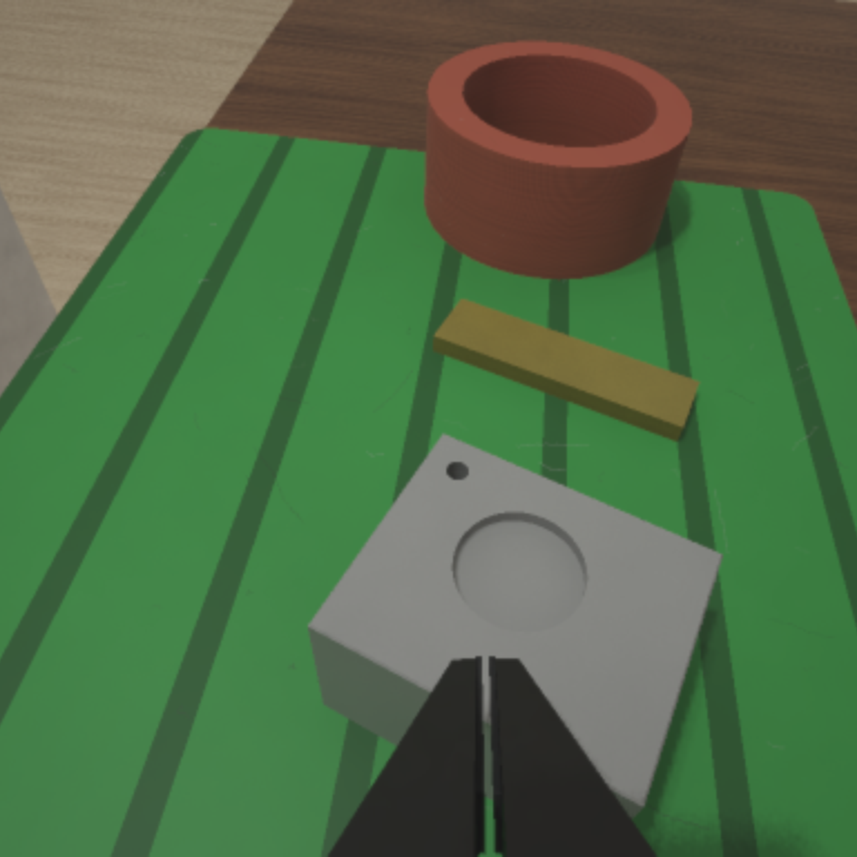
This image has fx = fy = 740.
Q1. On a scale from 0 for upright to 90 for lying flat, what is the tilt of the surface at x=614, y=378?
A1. 90 deg.

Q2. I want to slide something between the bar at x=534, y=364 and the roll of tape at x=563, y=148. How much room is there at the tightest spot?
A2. 3.1 centimeters.

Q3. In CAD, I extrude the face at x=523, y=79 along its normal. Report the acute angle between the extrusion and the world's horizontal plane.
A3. 0 deg.

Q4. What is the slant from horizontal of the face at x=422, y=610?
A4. 0 deg.

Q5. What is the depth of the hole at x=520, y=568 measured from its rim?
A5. 0.4 centimeters.

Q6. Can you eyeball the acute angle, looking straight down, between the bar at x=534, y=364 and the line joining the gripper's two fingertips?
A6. 25 deg.

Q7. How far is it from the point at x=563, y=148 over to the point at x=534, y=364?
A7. 8.0 centimeters.

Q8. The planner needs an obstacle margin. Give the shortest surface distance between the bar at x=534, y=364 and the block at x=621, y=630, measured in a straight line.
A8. 6.5 centimeters.

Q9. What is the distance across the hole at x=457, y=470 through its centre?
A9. 0.5 centimeters.

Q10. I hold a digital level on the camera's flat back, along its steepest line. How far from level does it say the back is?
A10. 41 deg.

